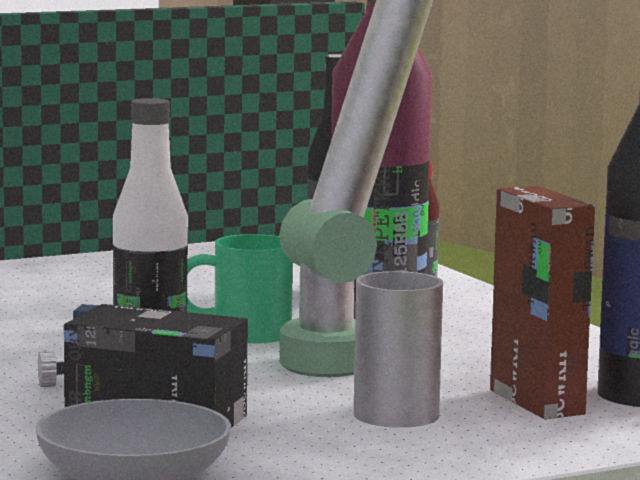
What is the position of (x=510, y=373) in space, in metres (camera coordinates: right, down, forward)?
(0.152, 0.106, 1.692)

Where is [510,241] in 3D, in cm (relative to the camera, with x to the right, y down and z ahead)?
(15.1, 0.1, 167.7)

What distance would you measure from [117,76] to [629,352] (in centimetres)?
72.8

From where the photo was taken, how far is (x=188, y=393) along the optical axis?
157.8 centimetres

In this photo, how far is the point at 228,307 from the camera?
1861mm

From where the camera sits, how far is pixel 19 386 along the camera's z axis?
171.5 centimetres

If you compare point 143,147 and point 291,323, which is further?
point 291,323

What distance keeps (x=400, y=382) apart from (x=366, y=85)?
268 millimetres

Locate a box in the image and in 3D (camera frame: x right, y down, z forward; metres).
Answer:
(542, 300), at (0.172, 0.047, 1.637)

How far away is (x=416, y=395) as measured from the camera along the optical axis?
1.619 meters

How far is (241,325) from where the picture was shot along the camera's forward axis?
1.614 m

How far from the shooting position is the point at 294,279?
210.7cm

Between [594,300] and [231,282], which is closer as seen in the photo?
[231,282]

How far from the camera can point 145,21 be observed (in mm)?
2191

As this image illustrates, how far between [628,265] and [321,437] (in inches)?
11.18

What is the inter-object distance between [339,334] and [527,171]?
13.591ft

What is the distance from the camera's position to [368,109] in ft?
5.708

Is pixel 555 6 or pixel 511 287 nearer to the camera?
pixel 511 287
